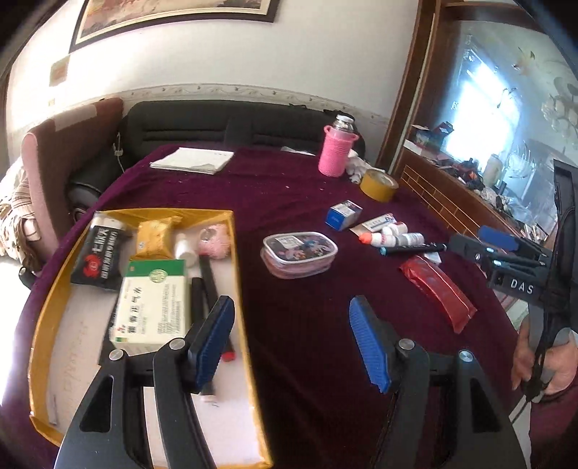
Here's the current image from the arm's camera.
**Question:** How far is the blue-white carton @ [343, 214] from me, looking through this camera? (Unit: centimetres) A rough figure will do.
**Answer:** 39

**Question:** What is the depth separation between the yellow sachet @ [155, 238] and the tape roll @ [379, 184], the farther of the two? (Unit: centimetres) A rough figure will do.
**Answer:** 30

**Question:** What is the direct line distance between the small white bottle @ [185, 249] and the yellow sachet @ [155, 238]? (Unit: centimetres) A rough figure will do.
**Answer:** 5

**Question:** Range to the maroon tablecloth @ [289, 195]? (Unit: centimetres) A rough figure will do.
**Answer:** 47

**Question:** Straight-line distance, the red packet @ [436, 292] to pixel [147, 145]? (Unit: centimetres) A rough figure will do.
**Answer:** 165

